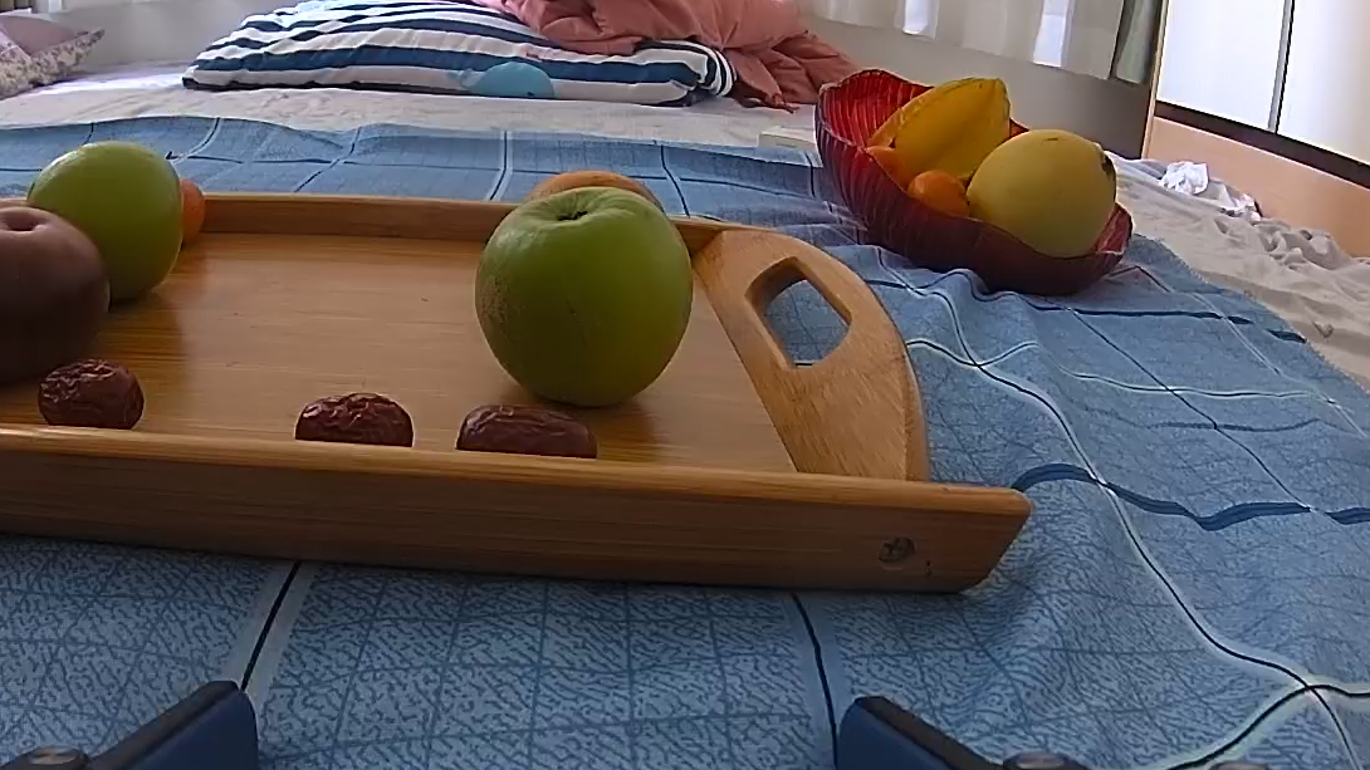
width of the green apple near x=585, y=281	57 millimeters
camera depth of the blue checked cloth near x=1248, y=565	215 millimeters
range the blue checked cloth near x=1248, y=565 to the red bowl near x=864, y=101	463 millimeters
